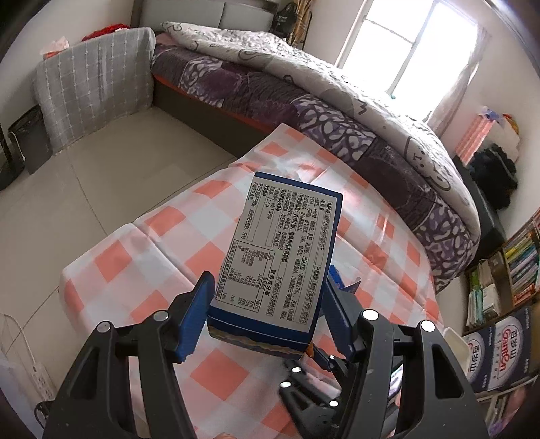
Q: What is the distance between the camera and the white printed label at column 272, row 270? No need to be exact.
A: 11 centimetres.
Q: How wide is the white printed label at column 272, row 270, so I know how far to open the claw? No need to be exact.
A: 5 centimetres.
